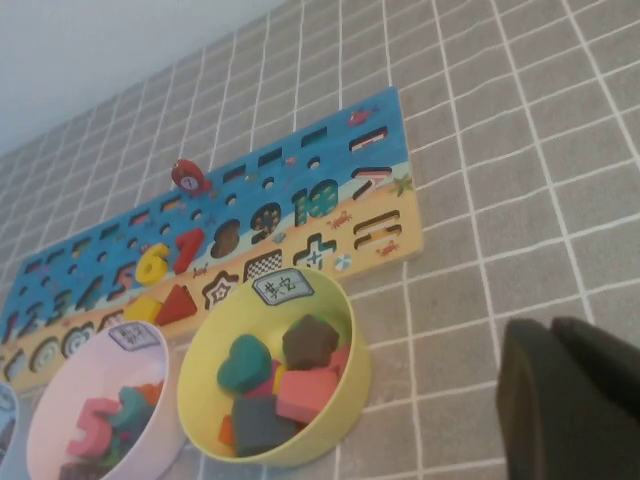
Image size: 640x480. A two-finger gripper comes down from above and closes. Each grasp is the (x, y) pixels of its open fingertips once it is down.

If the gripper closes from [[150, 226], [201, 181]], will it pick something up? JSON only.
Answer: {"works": false, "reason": "finger_hits_object"}

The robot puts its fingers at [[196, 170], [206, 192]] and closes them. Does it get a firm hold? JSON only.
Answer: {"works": true}

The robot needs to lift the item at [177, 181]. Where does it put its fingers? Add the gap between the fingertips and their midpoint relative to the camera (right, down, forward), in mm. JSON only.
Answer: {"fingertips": [[178, 201], [214, 167]], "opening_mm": 46, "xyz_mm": [-106, -58, 558]}

